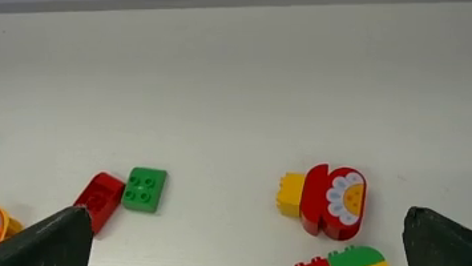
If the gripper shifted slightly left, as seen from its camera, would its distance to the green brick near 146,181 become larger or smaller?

Smaller

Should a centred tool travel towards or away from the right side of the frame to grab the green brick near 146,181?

Away from

